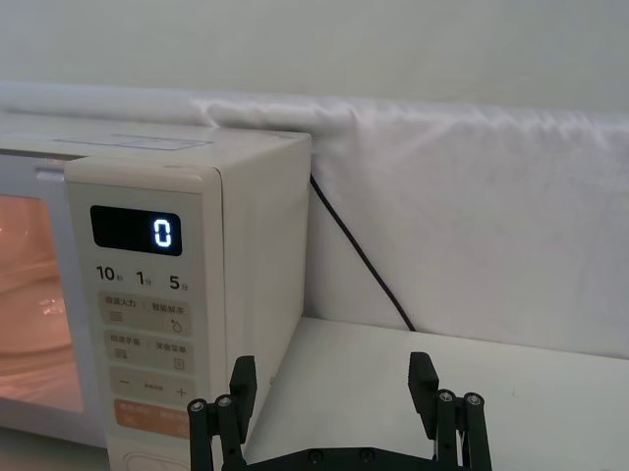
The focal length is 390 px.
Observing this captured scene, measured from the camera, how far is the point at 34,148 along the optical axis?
0.239 metres

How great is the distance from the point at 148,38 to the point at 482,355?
2.155 ft

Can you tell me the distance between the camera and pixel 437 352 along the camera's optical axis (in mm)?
495

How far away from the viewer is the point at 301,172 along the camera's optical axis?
420 millimetres

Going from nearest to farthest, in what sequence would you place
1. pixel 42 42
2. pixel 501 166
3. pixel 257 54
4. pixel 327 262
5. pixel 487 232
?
pixel 501 166, pixel 487 232, pixel 327 262, pixel 257 54, pixel 42 42

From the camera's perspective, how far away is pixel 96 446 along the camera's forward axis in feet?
1.077

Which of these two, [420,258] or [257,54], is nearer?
[420,258]

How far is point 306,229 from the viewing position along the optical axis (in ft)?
1.605

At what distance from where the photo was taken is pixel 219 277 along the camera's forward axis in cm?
22.3

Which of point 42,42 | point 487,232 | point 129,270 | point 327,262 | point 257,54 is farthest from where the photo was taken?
point 42,42

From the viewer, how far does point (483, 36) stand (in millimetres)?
513

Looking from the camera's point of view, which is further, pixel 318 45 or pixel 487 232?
pixel 318 45

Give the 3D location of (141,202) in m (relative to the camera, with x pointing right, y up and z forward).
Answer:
(-0.093, 0.021, 0.202)

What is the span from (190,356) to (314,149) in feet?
1.024

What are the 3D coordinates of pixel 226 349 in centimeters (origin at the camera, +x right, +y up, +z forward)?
(-5.8, -6.9, 24.7)

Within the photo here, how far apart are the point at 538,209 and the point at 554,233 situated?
37 millimetres

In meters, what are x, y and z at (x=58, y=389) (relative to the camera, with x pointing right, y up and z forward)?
(-0.220, -0.125, 0.325)

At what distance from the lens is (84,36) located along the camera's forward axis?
23.47 inches

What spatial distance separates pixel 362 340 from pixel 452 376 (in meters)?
0.120

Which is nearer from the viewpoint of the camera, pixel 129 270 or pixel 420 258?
pixel 129 270

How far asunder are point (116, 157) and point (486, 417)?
40.6 cm

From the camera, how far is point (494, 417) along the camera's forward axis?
39.2 cm

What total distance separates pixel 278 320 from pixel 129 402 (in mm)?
168
